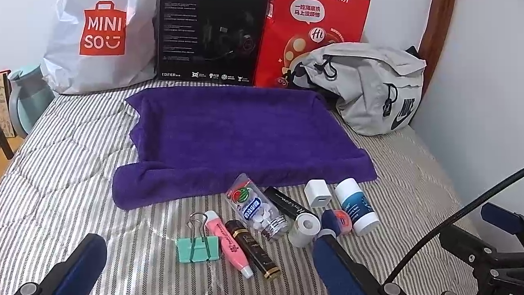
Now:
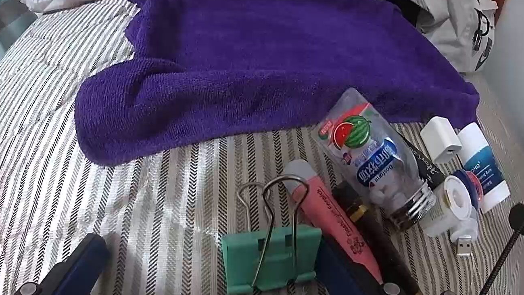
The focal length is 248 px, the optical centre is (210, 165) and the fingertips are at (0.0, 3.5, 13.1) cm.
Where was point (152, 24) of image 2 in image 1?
[145, 135]
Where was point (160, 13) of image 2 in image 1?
[149, 123]
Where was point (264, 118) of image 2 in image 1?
[200, 189]
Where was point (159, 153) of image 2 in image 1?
[150, 205]
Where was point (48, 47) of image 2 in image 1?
[74, 129]
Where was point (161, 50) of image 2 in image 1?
[151, 152]
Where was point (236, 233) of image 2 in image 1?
[183, 239]
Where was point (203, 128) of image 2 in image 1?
[171, 194]
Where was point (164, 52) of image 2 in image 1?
[152, 153]
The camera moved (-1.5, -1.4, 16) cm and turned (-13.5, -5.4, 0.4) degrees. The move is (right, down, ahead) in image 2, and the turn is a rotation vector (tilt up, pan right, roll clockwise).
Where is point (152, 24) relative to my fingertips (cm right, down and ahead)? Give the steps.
In image 1: (145, 135)
Lens distortion: too large to triangulate
Depth by eye ≈ 15.6 cm
Right of the camera ≈ -4.2 cm
Down from the camera ≈ -10.2 cm
From the fingertips = (right, down, depth) − fingertips = (-4.2, -10.2, 15.6) − (0.0, 3.5, 13.1) = (-4.2, -13.7, 2.5) cm
Between the fingers? no
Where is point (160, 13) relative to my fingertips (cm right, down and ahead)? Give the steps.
In image 1: (149, 123)
Lens distortion: too large to triangulate
Depth by eye ≈ 17.9 cm
Right of the camera ≈ -4.2 cm
Down from the camera ≈ -12.9 cm
From the fingertips = (right, down, depth) − fingertips = (-4.2, -12.9, 17.9) − (0.0, 3.5, 13.1) = (-4.2, -16.4, 4.8) cm
Between the fingers? no
